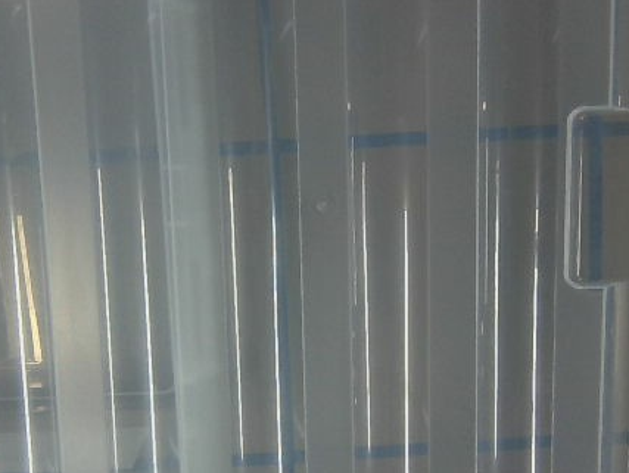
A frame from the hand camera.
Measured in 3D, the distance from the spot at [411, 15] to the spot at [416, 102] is 2.4 inches.
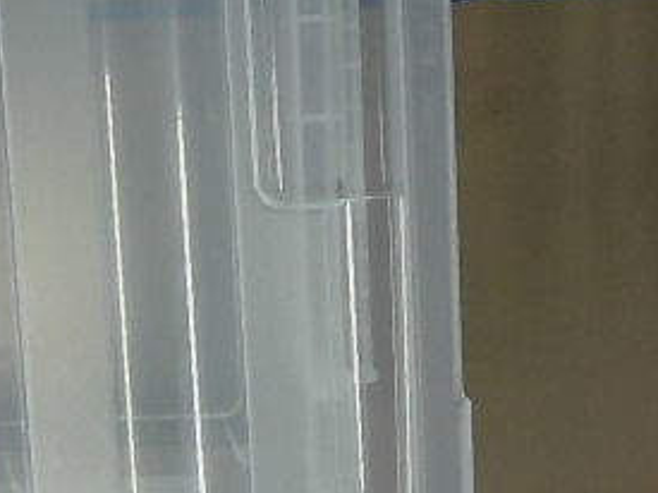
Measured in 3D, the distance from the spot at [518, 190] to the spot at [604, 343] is 3.1 inches.
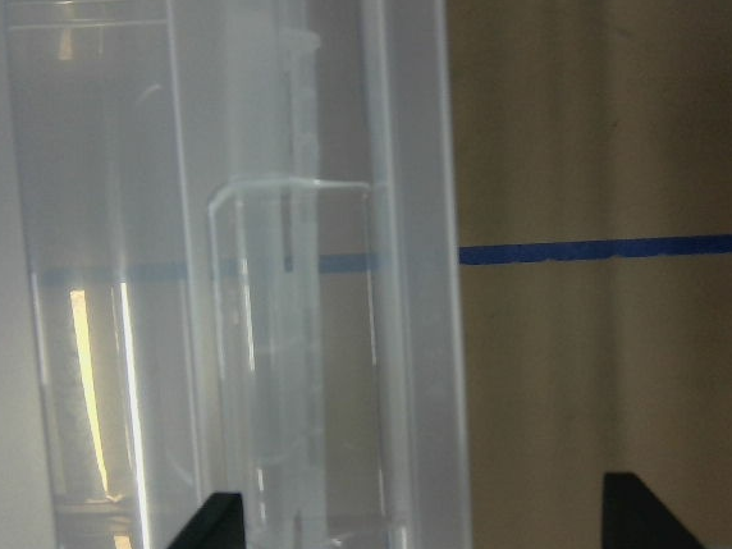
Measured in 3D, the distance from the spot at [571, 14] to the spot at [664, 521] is 10.8 inches.
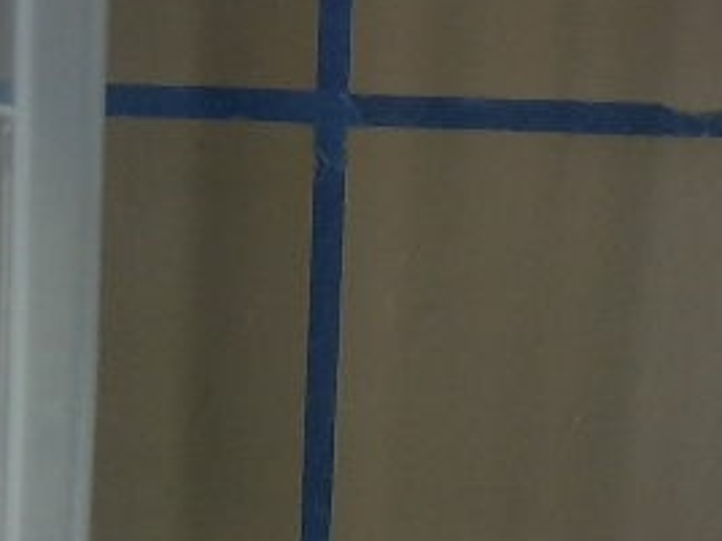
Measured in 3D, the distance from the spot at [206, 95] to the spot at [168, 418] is 4.1 inches.
